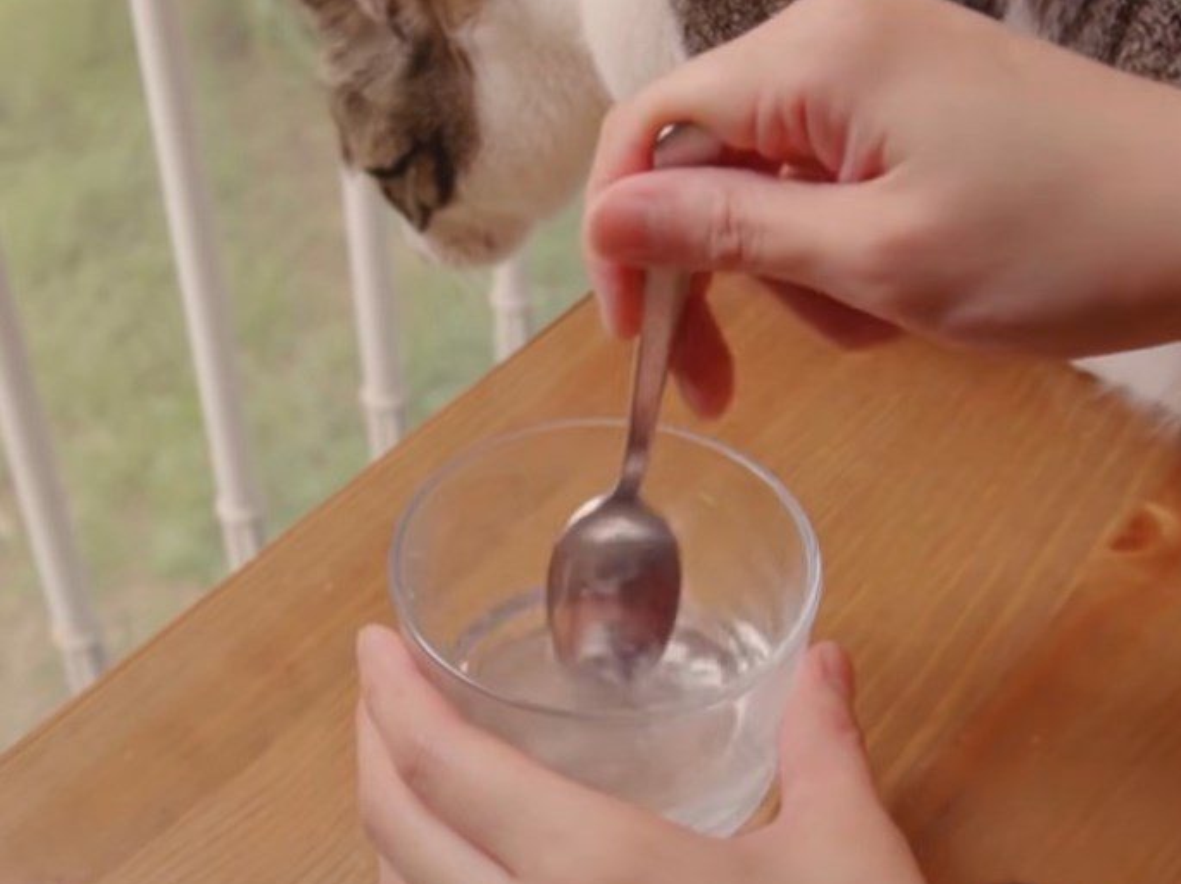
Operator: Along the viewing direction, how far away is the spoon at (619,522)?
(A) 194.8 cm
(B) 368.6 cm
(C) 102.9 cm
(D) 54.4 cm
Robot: D
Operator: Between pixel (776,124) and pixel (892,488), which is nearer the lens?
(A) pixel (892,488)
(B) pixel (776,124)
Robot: B
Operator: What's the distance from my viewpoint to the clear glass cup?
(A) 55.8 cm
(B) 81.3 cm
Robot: A
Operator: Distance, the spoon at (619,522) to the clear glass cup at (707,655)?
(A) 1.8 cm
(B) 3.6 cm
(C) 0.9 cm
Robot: B
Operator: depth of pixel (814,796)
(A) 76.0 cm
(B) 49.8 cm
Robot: B
